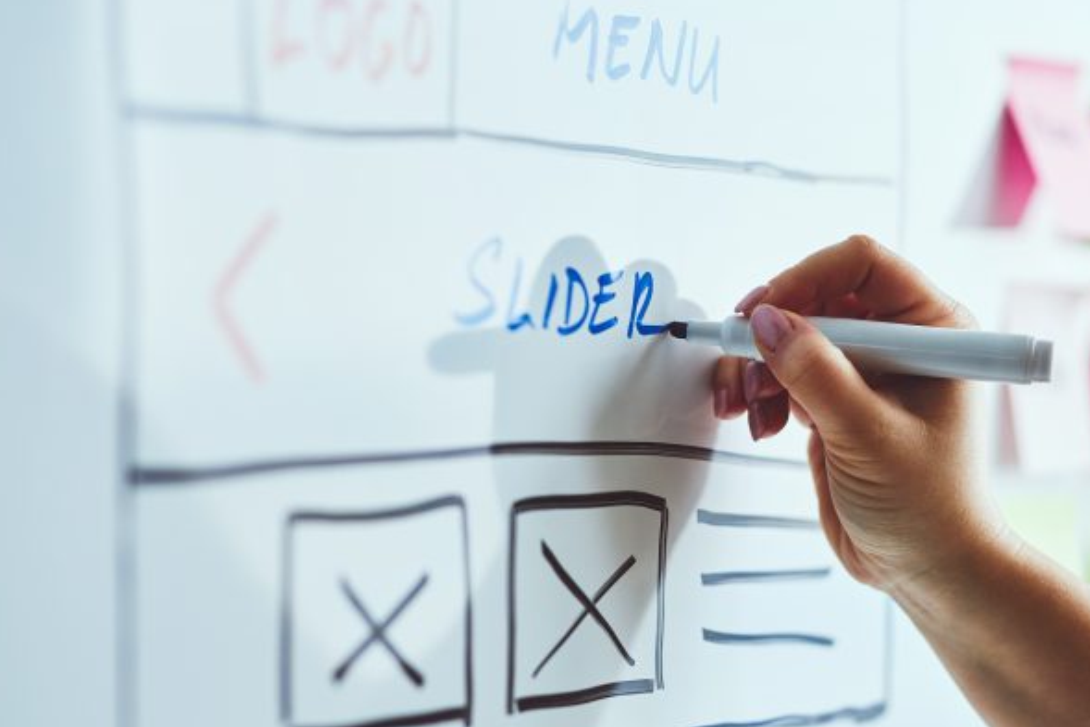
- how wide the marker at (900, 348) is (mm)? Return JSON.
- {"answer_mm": 16}
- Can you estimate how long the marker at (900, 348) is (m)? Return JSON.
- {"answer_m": 0.118}
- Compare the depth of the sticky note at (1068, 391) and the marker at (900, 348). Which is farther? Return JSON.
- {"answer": "sticky note"}
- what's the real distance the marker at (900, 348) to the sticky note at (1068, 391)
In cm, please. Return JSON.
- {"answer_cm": 21.5}
